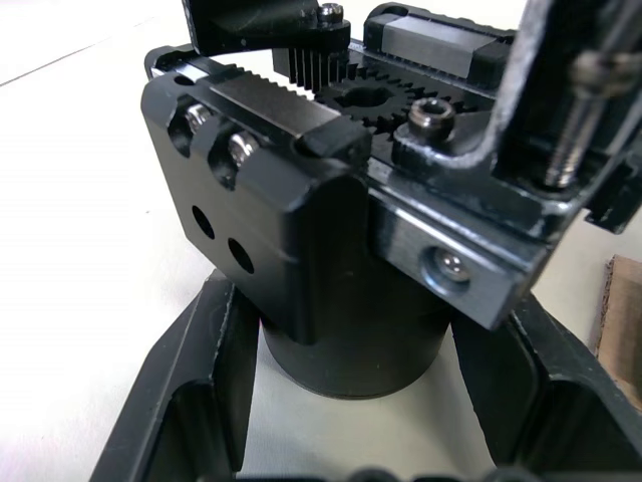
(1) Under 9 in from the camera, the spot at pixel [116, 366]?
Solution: Yep.
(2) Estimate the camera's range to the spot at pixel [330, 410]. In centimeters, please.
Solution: Roughly 8.7 cm from the viewpoint.
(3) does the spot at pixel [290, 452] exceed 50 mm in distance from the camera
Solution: Yep.
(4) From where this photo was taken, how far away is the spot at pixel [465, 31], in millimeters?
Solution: The spot at pixel [465, 31] sits about 69 mm away.
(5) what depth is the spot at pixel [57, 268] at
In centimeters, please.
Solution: Roughly 11.6 cm from the viewpoint.
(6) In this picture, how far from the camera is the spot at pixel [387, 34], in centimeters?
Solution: Somewhere near 7.2 cm.
